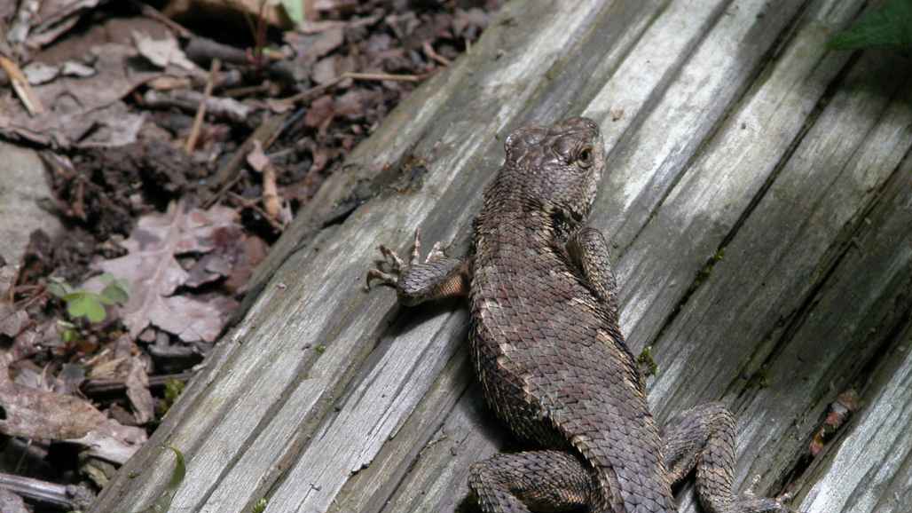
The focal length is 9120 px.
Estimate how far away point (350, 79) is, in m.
1.36
